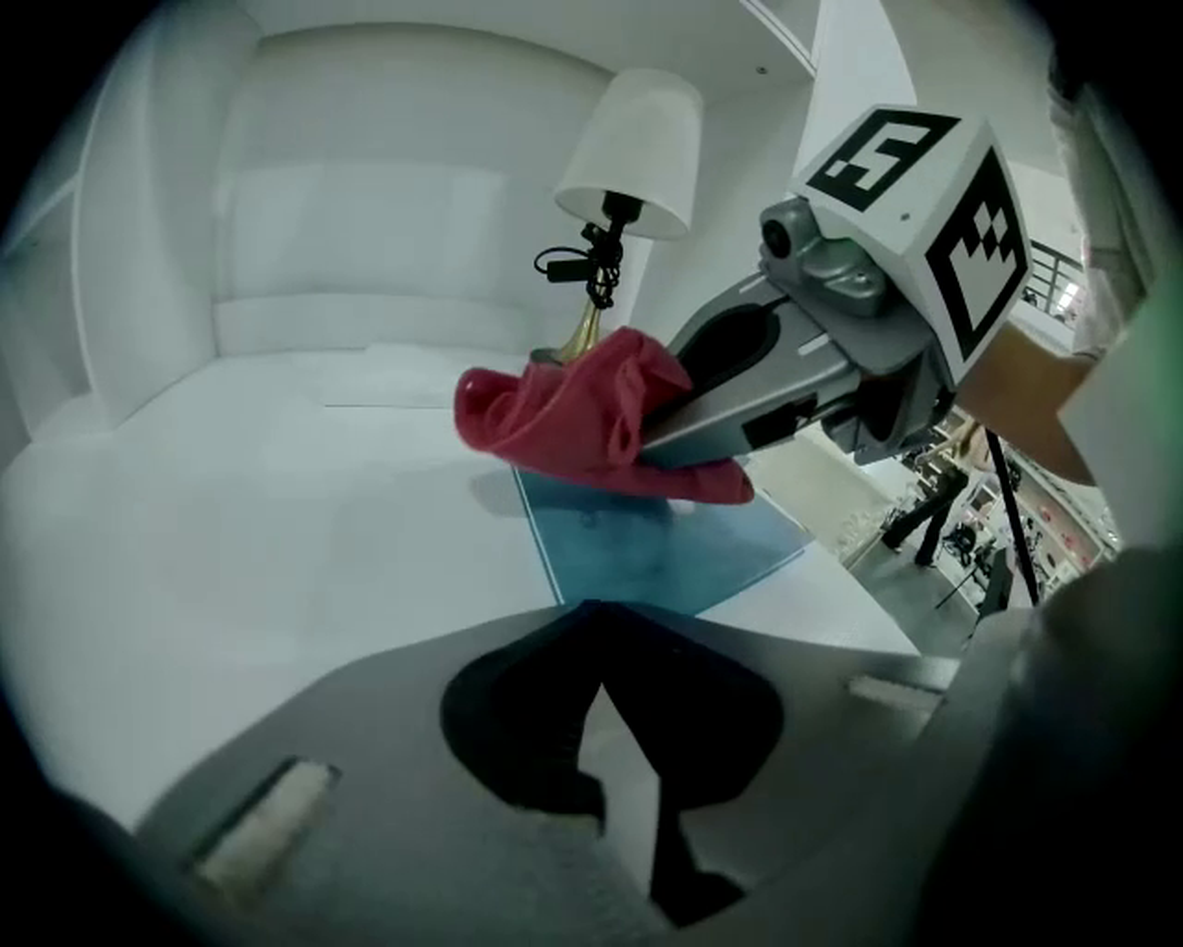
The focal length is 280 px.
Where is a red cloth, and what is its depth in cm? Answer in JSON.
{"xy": [568, 422], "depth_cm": 10.7}
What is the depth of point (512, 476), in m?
0.175
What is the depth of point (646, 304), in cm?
42.6
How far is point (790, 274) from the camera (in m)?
0.096
